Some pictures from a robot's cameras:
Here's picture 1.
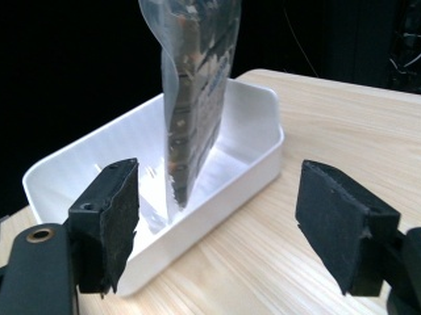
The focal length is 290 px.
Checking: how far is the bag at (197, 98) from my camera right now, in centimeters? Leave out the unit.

19.5

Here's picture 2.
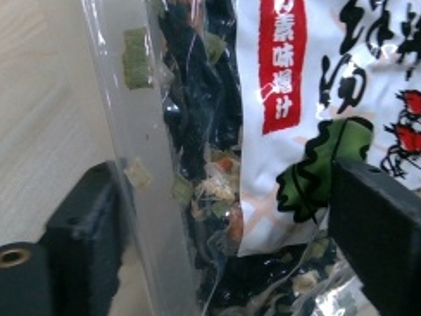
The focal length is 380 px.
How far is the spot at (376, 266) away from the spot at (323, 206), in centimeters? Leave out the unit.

2.1

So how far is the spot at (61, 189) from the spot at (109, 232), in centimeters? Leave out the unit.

7.9

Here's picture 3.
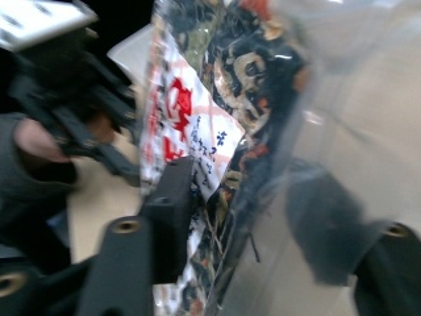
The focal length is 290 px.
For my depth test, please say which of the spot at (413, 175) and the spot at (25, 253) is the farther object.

spot at (25, 253)

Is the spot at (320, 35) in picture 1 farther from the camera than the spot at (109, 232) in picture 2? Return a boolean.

true

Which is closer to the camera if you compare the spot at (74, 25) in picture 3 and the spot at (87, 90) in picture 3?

spot at (74, 25) in picture 3

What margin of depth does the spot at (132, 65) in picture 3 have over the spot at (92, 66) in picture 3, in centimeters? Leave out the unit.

21.5

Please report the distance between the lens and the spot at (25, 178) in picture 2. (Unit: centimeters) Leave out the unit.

14.8

